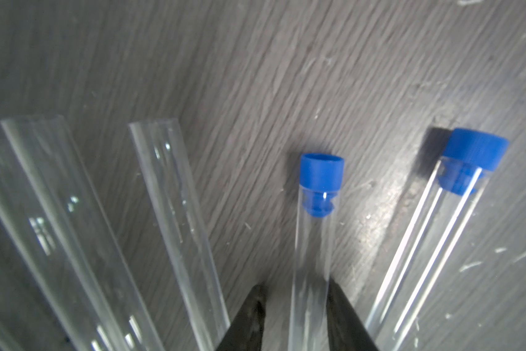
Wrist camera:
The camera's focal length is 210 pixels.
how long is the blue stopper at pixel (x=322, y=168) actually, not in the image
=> 0.02 metres
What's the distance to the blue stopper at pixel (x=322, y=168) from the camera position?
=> 0.07 metres
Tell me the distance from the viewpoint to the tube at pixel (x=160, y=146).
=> 0.08 metres
